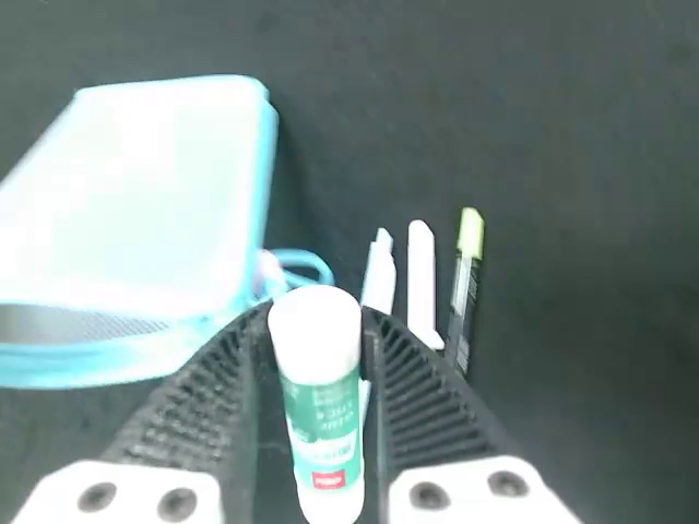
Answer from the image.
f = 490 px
camera depth of the point at <640, 74>:
34.0 cm
estimated depth of the point at <359, 203>:
31.8 cm
the point at <332, 214> camera depth:
31.7 cm
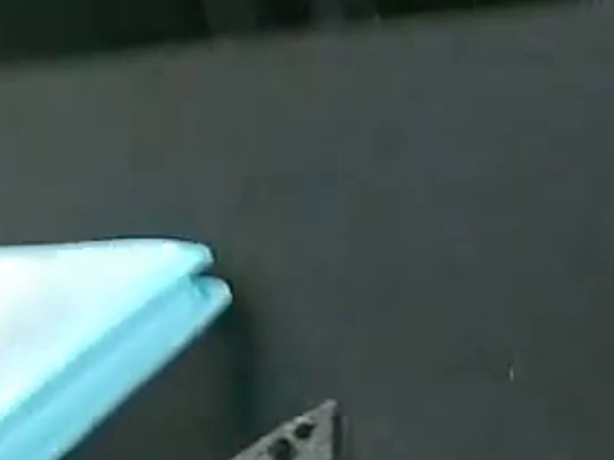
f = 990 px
camera depth of the point at <507, 62>:
40.0 cm
estimated depth of the point at <327, 204>:
35.5 cm
the point at <505, 242> camera depth:
31.9 cm
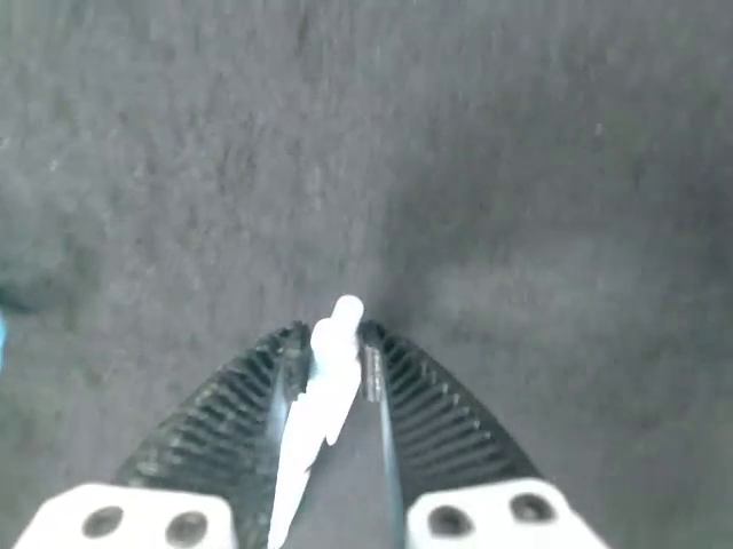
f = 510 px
camera depth of the point at <120, 430>:
18.0 cm
estimated depth of the point at <125, 480>:
8.0 cm
the point at <636, 18> camera depth:
11.8 cm
